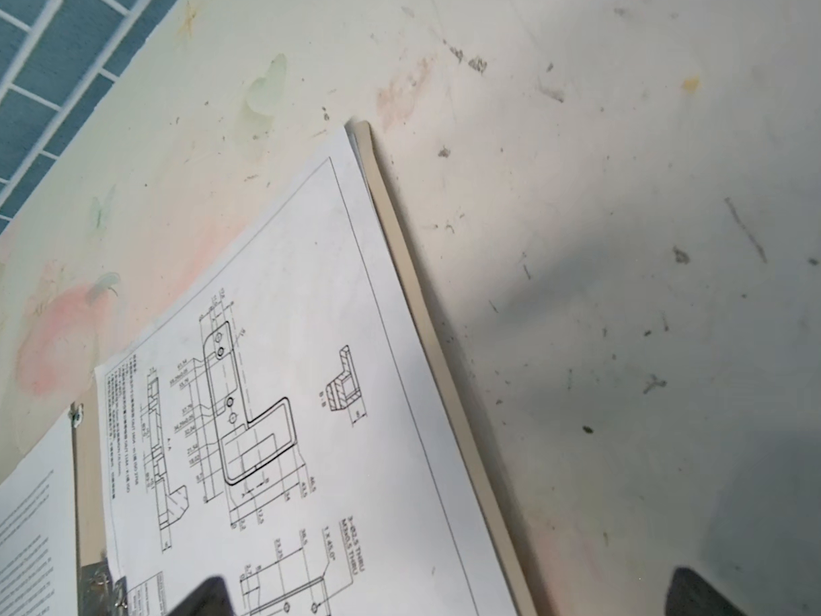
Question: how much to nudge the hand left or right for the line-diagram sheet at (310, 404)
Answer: Should be 5.1 cm left.

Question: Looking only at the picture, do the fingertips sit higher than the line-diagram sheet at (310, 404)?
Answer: No.

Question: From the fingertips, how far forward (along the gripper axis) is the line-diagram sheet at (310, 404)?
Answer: Close to 9.2 cm.

